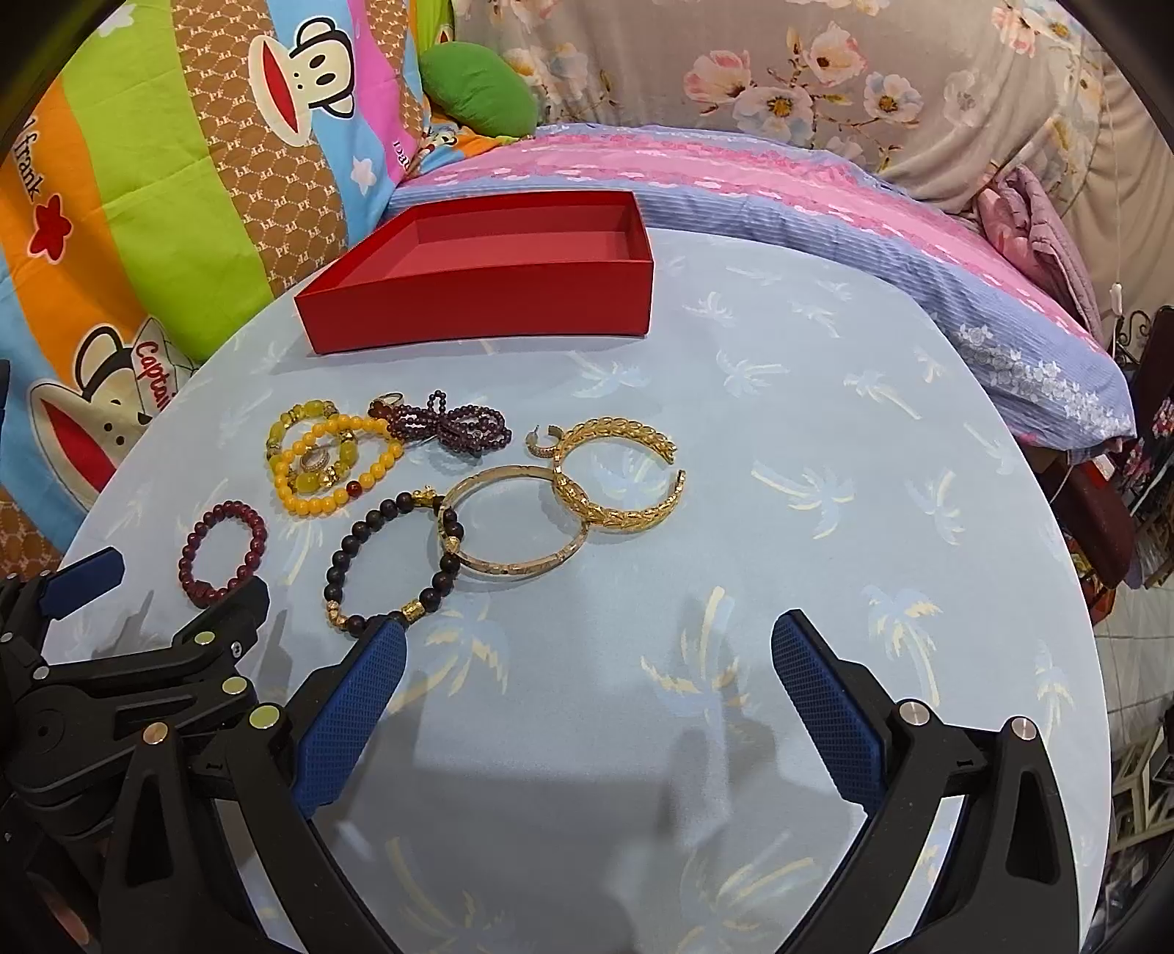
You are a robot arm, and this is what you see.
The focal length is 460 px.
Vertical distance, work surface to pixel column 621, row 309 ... 2 centimetres
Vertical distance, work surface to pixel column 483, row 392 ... 0 centimetres
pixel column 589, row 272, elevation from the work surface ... 4 centimetres
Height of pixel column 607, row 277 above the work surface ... 4 centimetres
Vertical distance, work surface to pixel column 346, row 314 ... 3 centimetres
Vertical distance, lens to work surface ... 15 centimetres
